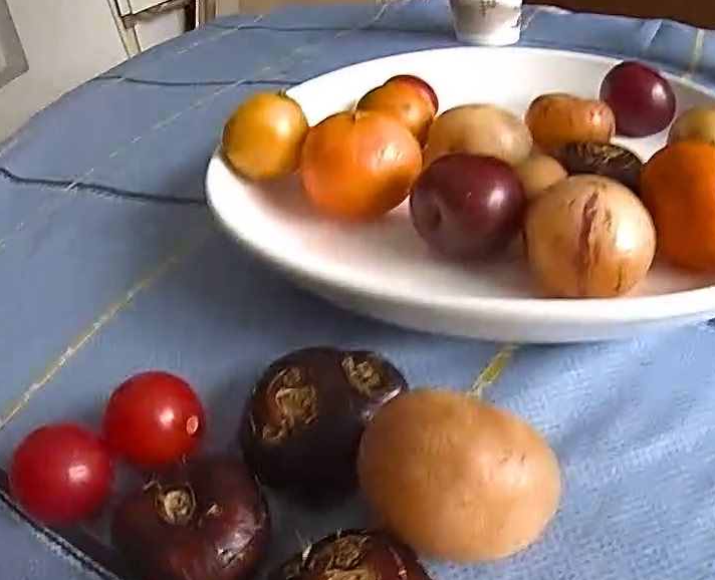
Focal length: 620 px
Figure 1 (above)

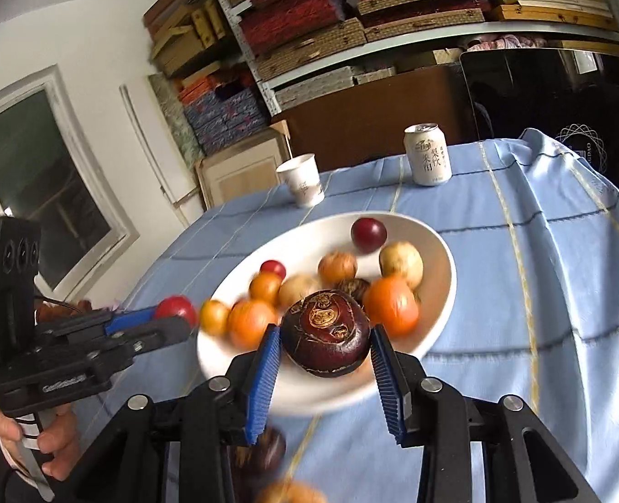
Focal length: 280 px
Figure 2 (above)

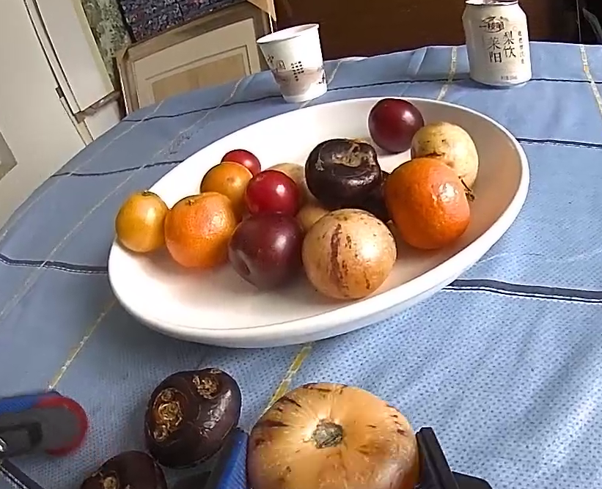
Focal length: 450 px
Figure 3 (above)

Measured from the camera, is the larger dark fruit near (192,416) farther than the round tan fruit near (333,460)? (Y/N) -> Y.
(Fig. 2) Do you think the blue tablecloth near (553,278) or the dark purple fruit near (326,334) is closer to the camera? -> dark purple fruit
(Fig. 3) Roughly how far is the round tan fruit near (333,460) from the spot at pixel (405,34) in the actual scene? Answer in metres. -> 1.283
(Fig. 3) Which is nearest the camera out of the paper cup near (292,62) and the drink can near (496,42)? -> drink can
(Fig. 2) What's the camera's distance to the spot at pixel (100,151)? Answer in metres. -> 1.096
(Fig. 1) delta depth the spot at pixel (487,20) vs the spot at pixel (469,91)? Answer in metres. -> 0.131
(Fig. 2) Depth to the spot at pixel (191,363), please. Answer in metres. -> 0.288
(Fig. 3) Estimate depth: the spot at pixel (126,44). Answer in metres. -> 1.586
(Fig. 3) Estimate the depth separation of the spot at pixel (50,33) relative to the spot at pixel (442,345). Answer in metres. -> 1.115
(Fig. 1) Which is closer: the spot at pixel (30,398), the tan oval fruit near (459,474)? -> tan oval fruit near (459,474)
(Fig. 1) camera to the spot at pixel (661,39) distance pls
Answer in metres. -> 0.471
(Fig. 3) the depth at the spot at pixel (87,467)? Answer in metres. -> 0.185
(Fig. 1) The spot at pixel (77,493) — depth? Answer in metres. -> 0.153
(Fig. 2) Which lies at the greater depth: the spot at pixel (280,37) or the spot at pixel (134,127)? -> spot at pixel (134,127)
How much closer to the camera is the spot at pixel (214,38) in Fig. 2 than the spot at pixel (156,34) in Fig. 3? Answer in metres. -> 0.341
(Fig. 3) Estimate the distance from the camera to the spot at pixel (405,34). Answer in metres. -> 1.166
